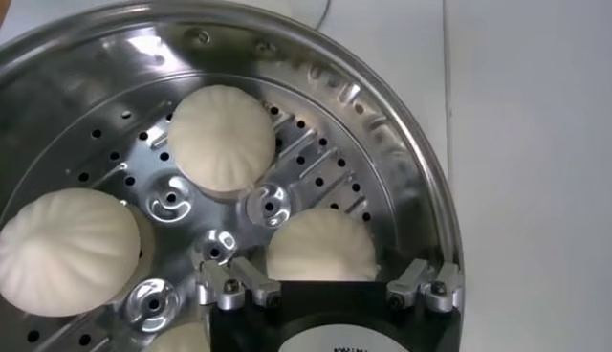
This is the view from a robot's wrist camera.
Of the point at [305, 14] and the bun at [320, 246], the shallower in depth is the bun at [320, 246].
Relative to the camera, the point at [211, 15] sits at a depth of 0.196 meters.
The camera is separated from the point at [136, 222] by 0.224 meters.
